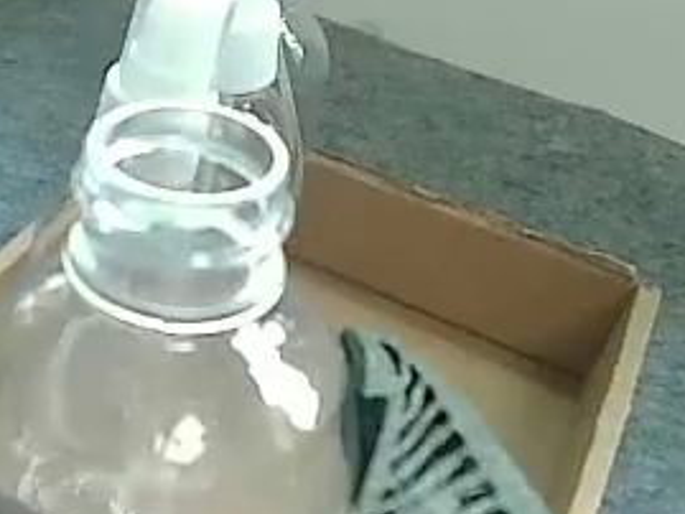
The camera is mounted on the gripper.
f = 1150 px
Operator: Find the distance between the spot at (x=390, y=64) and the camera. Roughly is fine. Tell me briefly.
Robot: The camera is 49 centimeters from the spot at (x=390, y=64).
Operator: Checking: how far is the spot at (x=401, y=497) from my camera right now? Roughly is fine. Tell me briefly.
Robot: Roughly 10 centimeters from the viewpoint.
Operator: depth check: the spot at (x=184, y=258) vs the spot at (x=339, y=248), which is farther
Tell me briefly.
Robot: The spot at (x=339, y=248) is the more distant one.
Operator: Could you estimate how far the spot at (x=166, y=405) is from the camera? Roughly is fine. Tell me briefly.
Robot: Maybe 11 centimeters.
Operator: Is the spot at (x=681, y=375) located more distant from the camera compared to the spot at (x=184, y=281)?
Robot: Yes
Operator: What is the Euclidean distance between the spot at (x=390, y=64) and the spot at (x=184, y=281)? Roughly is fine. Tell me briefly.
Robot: That's roughly 40 centimeters.
